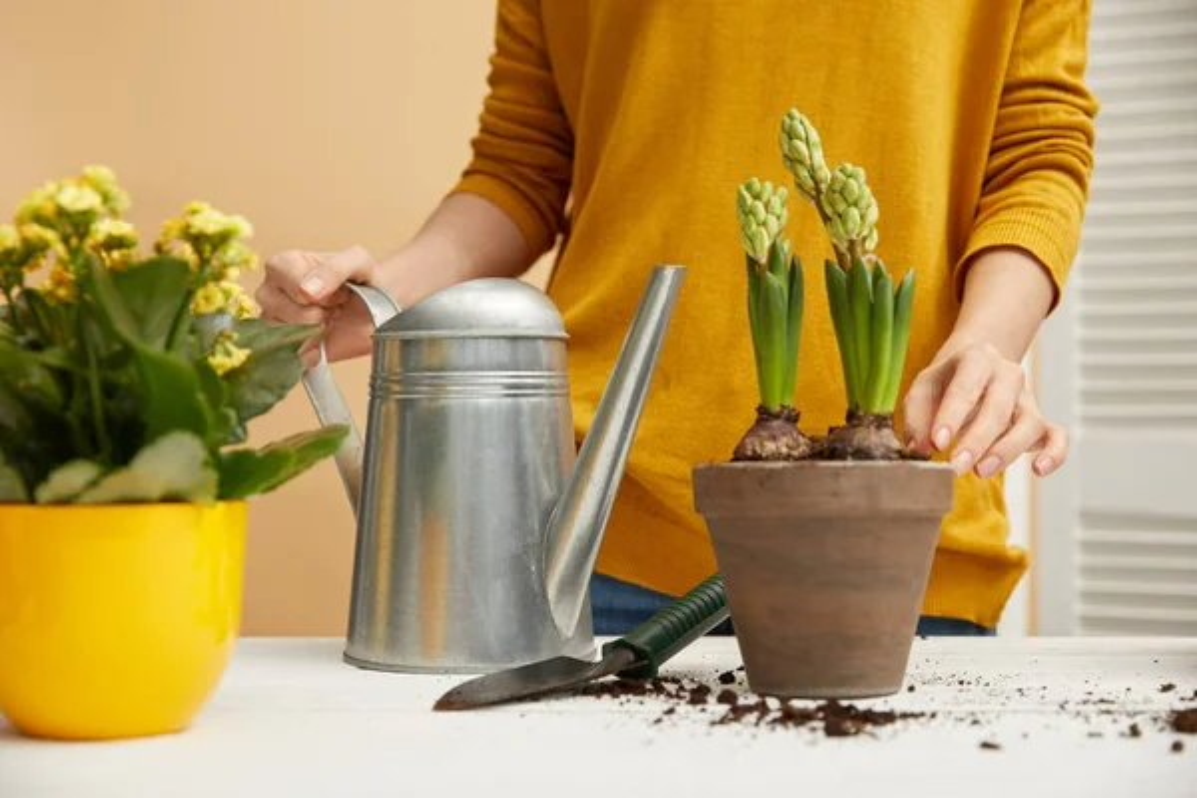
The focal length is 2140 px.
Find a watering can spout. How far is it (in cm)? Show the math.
Pixel: (605, 457)
Endpoints: (561, 633), (669, 266)
Apparent size = √((669 − 561)² + (633 − 266)²) = 383 px
Real size ≈ 23.6 cm
Depth = focal length × real size / apparent size = 2140 × 23.6 / 383 = 131.9 cm
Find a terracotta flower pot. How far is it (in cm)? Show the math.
Pixel: (824, 567)
Endpoints: (816, 461), (834, 697)
Apparent size = √((834 − 816)² + (697 − 461)²) = 237 px
Real size ≈ 13.4 cm
Depth = focal length × real size / apparent size = 2140 × 13.4 / 237 = 121.0 cm
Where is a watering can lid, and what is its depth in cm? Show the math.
Pixel: (479, 312)
Endpoints: (376, 332), (555, 308)
Apparent size = √((555 − 376)² + (332 − 308)²) = 181 px
Real size ≈ 11.4 cm
Depth = focal length × real size / apparent size = 2140 × 11.4 / 181 = 134.8 cm
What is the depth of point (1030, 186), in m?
1.679
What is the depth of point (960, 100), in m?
1.760
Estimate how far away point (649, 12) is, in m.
1.788
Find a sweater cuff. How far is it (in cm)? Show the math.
Pixel: (1026, 238)
Endpoints: (966, 248), (1076, 244)
Apparent size = √((1076 − 966)² + (248 − 244)²) = 110 px
Real size ≈ 8.4 cm
Depth = focal length × real size / apparent size = 2140 × 8.4 / 110 = 163.4 cm
